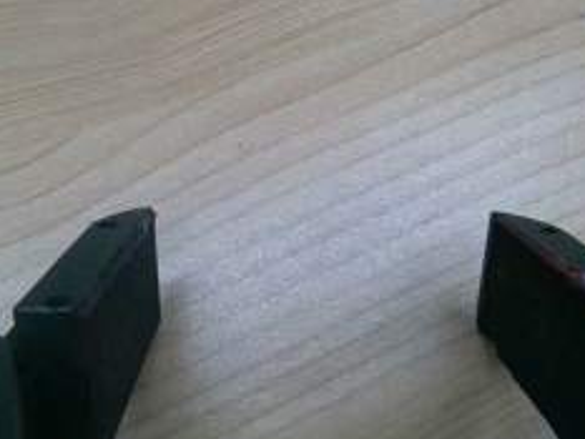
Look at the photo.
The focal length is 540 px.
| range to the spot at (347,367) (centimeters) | 10.4 |
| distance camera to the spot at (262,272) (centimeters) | 11.3 |
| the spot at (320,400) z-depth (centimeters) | 10.1 |
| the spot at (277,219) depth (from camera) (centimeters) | 11.9 |
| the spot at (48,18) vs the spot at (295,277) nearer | spot at (295,277) |
